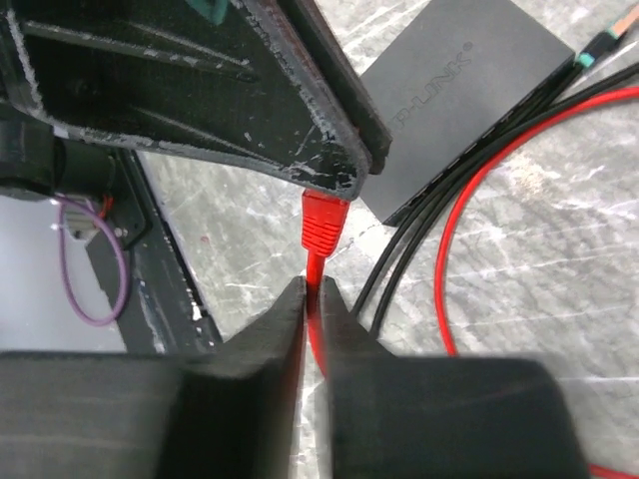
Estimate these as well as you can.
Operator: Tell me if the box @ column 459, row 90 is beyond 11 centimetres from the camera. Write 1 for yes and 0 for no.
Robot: 1
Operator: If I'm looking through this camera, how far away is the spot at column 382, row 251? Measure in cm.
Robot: 29.8 centimetres, roughly.
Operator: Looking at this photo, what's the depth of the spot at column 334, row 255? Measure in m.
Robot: Estimated at 0.329 metres.
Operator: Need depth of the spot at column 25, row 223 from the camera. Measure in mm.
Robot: 561 millimetres from the camera.
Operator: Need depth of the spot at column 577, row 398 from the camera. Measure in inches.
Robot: About 9.6 inches from the camera.
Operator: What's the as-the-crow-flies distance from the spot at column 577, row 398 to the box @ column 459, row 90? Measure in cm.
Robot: Roughly 21.3 centimetres in a straight line.
